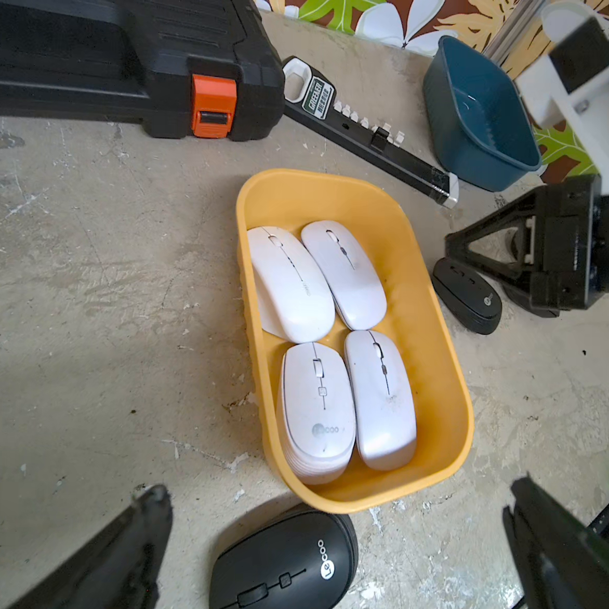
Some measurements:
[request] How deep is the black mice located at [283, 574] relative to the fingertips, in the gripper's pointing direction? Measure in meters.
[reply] Around 0.057 m
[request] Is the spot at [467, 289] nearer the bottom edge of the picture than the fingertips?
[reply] No
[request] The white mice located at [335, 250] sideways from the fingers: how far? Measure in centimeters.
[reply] 1.1 cm to the left
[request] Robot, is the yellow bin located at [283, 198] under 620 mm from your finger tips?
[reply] Yes
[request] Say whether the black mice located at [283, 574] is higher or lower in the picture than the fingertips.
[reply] Lower
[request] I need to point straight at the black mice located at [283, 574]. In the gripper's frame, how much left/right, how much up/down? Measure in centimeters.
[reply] 3.9 cm to the left / 14.2 cm down
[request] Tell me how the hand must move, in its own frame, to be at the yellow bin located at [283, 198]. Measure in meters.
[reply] 0.057 m to the left / 0.027 m up / 0.256 m forward
